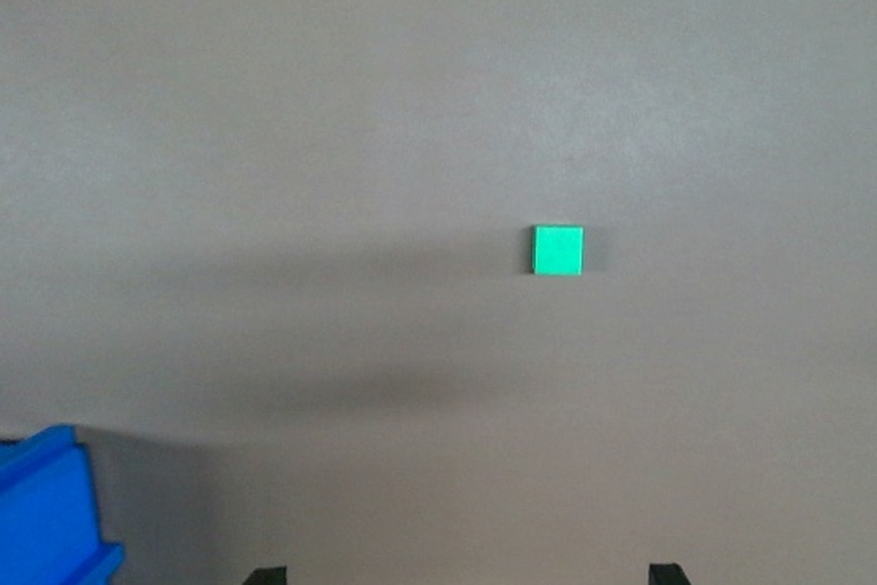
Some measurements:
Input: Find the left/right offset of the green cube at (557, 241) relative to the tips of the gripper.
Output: Maybe 1.9in to the right.
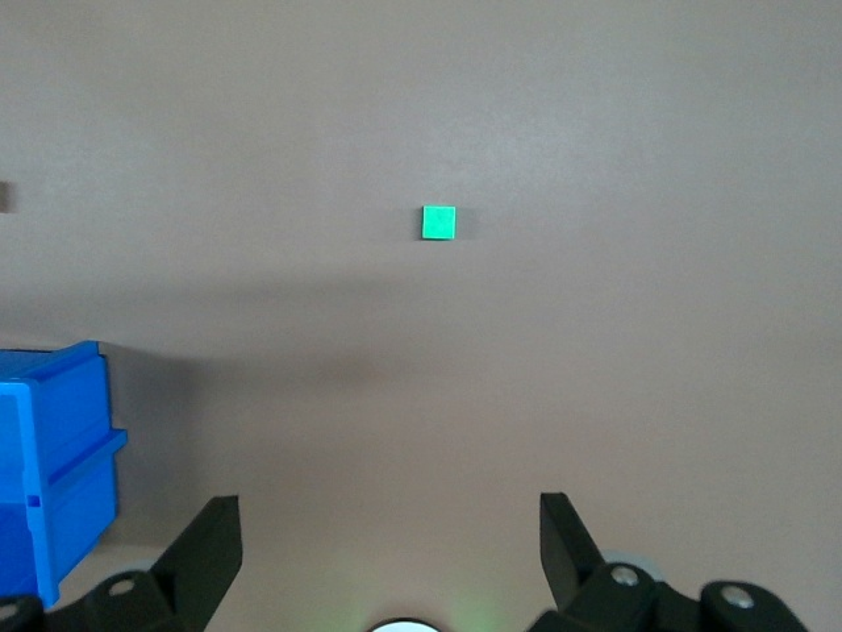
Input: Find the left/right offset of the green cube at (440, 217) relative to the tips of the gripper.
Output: Maybe 1.3in to the right.
